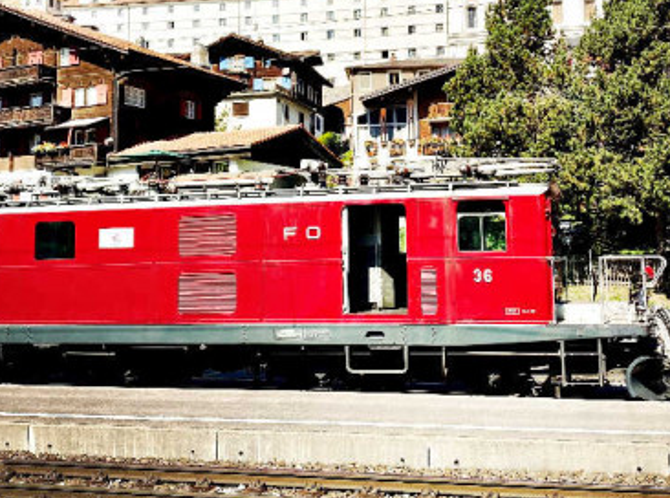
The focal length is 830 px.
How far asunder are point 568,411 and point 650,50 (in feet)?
70.4

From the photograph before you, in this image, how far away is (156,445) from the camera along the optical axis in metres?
11.7

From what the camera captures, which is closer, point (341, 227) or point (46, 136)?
point (341, 227)

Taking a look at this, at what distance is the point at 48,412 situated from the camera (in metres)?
14.3

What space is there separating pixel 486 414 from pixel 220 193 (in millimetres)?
6864

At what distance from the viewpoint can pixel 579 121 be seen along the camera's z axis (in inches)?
1198

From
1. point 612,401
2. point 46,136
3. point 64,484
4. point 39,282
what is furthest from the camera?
point 46,136

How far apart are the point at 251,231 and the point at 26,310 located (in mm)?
5363

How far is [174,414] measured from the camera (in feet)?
45.6

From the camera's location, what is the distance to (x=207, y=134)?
45547mm

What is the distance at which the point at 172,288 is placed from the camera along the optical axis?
1675cm

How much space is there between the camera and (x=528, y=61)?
35884 millimetres

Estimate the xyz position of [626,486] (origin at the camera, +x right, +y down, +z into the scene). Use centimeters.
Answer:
(330, 266, 955)

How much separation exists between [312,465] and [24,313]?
9284 millimetres

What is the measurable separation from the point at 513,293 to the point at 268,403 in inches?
187

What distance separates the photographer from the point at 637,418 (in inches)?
501

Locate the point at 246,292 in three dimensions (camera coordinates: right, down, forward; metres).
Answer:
(-1.72, 0.81, 16.26)

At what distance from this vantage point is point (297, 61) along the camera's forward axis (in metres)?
61.6

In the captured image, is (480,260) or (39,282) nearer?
(480,260)

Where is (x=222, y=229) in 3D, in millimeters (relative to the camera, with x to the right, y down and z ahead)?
(-2241, -402, 16576)

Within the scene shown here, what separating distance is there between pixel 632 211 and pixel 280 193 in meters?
17.2

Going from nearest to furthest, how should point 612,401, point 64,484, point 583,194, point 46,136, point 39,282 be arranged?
point 64,484 < point 612,401 < point 39,282 < point 583,194 < point 46,136

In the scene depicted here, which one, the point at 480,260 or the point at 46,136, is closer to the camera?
the point at 480,260
